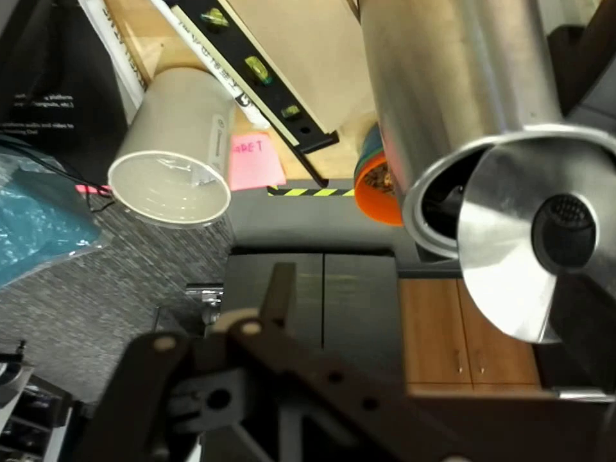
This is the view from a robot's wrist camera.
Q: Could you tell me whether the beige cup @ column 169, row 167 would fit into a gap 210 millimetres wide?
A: Yep.
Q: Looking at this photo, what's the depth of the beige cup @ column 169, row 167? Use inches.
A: Approx. 17.7 inches.
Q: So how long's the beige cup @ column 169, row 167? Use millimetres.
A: Approx. 142 millimetres.
